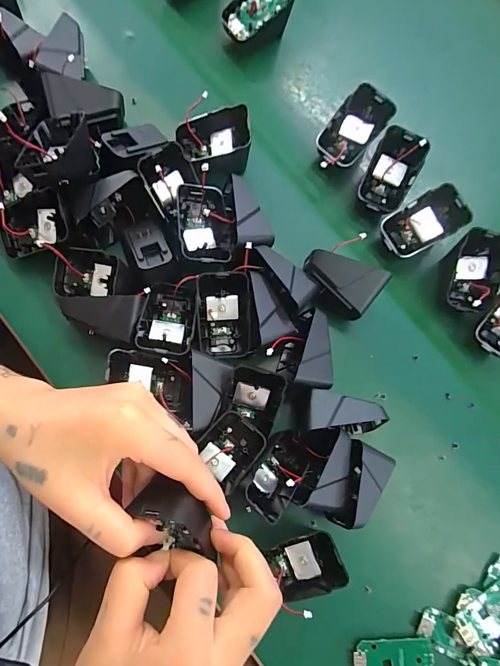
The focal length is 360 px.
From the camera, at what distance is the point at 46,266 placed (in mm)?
331

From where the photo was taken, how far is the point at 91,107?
34.8 cm

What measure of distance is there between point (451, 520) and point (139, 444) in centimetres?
29.3

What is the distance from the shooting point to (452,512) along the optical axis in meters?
0.32

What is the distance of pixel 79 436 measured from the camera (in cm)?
17.0

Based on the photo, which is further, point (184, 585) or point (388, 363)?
point (388, 363)

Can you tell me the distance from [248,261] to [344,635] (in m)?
0.32

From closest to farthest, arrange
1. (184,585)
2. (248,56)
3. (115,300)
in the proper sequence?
(184,585) → (115,300) → (248,56)

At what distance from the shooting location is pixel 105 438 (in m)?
0.17

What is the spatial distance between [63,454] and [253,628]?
0.420ft

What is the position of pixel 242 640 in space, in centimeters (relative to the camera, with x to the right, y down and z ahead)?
(-0.3, 14.8, 15.0)

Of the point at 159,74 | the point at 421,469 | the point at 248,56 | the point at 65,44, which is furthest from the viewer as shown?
the point at 159,74

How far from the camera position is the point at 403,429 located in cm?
33.5

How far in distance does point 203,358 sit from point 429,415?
0.21 metres

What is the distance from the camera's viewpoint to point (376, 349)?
1.165 feet

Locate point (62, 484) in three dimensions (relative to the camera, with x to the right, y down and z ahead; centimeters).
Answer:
(-9.7, 7.9, 16.5)

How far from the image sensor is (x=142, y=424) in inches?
6.74

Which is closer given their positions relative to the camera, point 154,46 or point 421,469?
point 421,469

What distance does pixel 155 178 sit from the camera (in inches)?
13.34

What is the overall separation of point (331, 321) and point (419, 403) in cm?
10.8

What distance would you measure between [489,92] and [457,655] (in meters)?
0.66

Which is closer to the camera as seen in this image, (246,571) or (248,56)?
(246,571)

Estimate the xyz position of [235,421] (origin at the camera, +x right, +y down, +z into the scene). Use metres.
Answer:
(-0.013, 0.076, 0.289)
